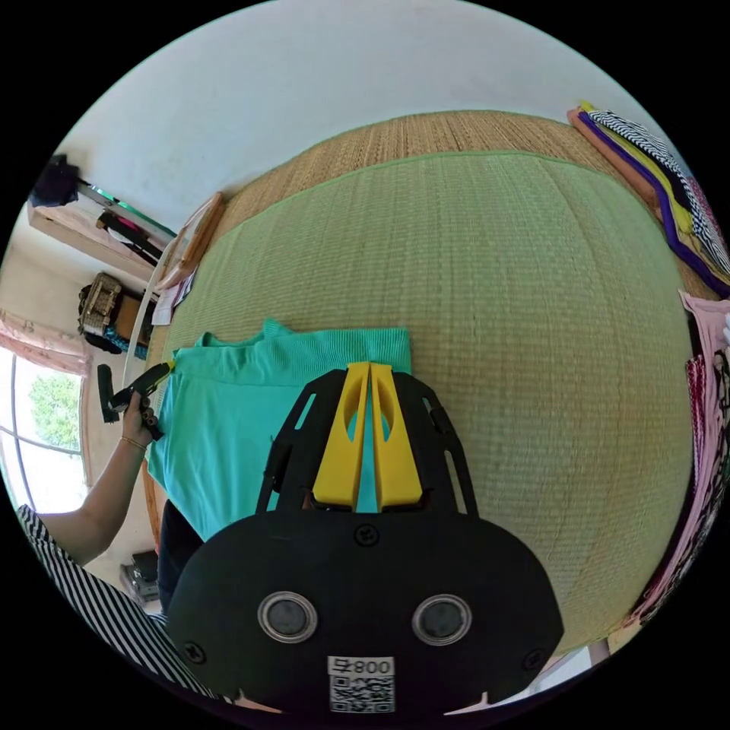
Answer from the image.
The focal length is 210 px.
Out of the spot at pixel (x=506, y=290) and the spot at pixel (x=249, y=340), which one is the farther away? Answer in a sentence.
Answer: The spot at pixel (x=249, y=340) is the more distant one.
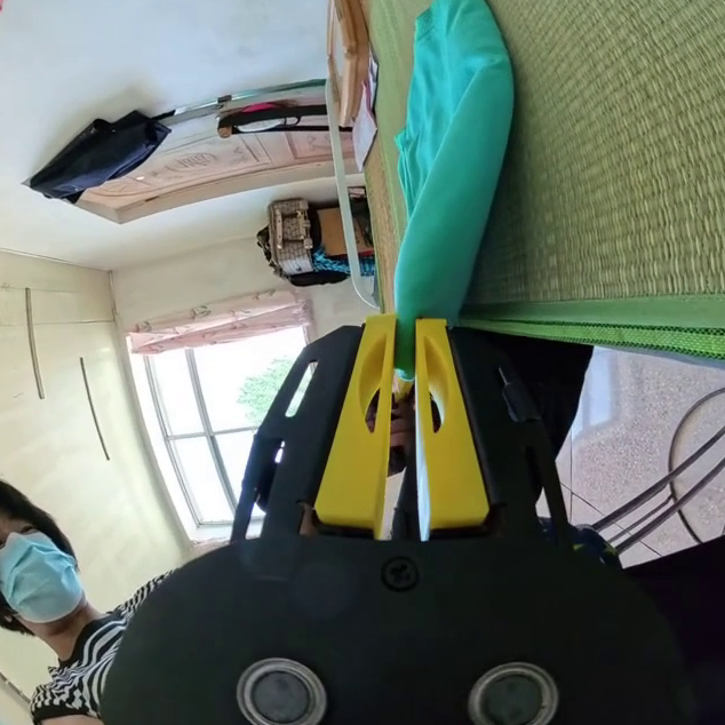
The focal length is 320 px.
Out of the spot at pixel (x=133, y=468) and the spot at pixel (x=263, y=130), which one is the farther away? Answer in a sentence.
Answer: The spot at pixel (x=133, y=468) is the more distant one.
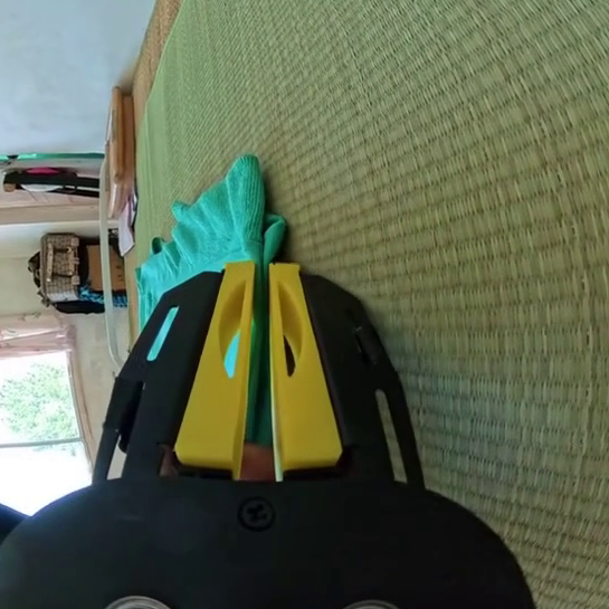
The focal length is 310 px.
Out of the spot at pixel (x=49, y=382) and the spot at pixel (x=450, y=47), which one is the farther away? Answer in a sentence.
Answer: The spot at pixel (x=49, y=382) is the more distant one.
